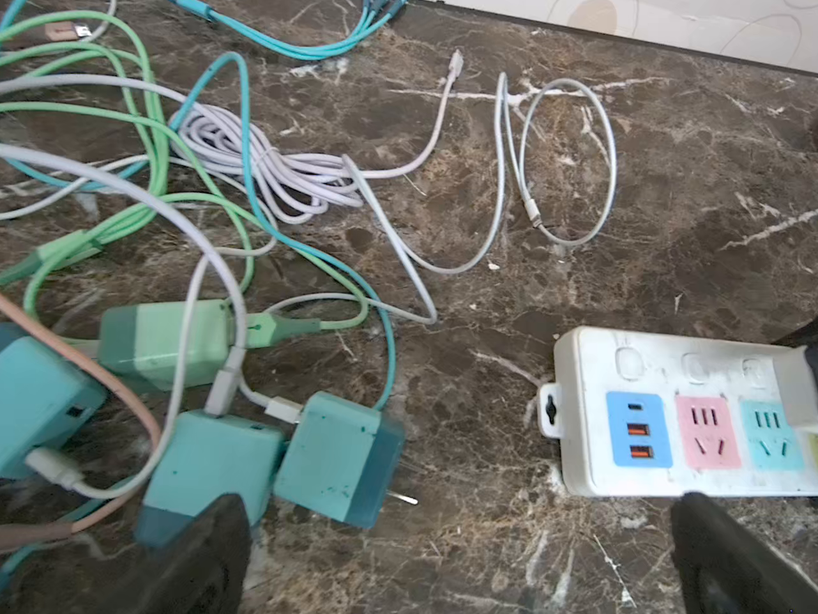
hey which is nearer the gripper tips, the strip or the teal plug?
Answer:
I'd say the teal plug.
